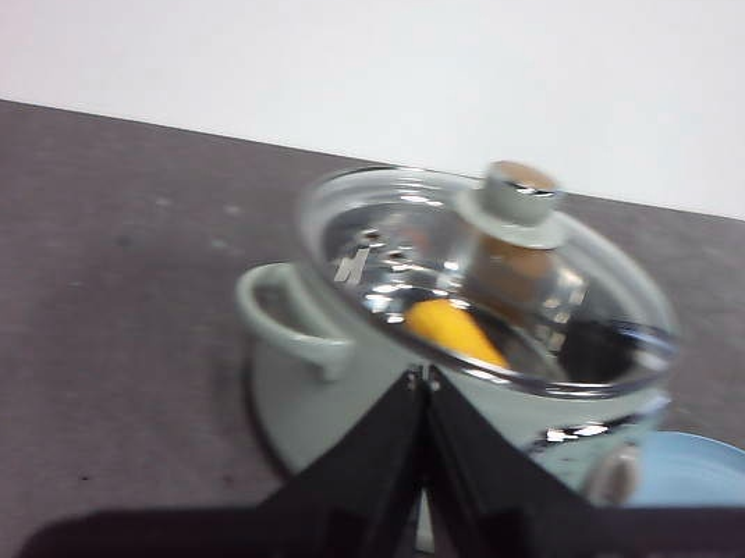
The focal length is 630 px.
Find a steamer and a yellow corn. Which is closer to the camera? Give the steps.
Steamer: pixel (315, 381), depth ~ 31.5 cm
Yellow corn: pixel (454, 331), depth ~ 39.9 cm
Comparison: 31.5 < 39.9
Closer: steamer
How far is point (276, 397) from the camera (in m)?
0.34
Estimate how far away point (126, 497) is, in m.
0.33
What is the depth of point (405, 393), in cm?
11.4
